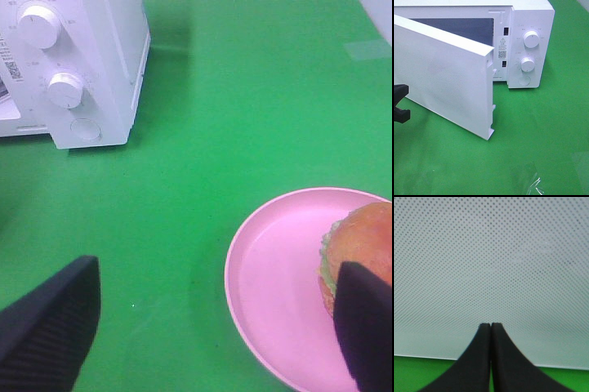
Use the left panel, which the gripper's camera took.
Which way should the end effector shift to line up with the pink plate seen at (286, 278), left or right?
Answer: right
If the end effector travels 4 inches straight along where it's pointed, does it stop short of the pink plate seen at (286, 278)? Answer yes or no.
Answer: yes
